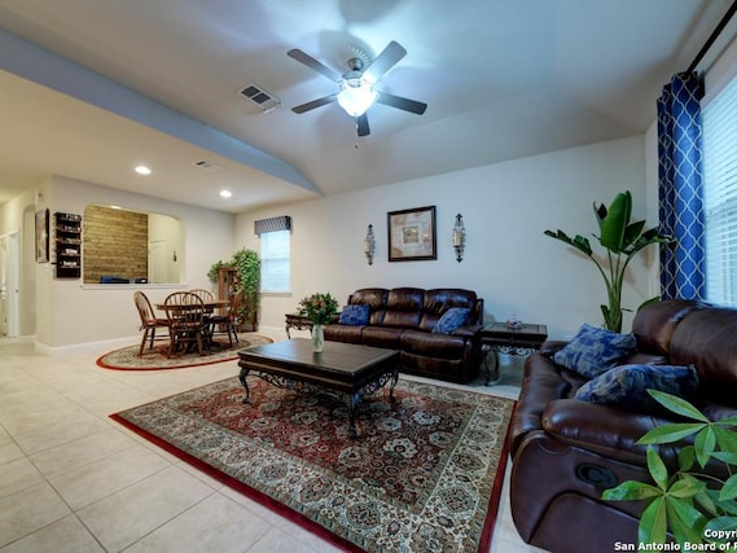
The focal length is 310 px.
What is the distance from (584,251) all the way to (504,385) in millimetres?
1780

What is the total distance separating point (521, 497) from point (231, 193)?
19.7ft

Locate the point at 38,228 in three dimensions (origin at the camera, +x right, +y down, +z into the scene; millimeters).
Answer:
(-5229, -765, 4987)

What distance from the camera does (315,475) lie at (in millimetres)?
1847

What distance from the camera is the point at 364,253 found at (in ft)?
17.5

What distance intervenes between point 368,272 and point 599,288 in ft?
10.7

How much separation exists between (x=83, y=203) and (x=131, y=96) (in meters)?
2.93

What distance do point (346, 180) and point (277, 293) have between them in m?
2.88

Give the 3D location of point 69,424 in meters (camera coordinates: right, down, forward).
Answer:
(-2.43, 1.20, 2.55)

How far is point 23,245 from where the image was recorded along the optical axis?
5.85 metres

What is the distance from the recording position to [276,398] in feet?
9.86

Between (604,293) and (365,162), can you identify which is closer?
(604,293)

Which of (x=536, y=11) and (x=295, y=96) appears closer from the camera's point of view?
(x=536, y=11)

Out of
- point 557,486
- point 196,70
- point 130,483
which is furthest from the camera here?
point 196,70

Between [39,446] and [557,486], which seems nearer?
[557,486]

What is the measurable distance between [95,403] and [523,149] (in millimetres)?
5437

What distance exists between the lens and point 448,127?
377cm

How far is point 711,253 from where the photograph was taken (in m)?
2.33

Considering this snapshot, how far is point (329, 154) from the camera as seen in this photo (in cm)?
461

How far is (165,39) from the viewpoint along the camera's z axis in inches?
99.1

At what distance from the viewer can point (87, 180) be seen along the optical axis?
16.4ft

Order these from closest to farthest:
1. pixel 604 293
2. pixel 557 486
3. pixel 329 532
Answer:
1. pixel 557 486
2. pixel 329 532
3. pixel 604 293

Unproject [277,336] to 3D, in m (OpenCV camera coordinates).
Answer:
(-1.86, 1.23, 6.37)
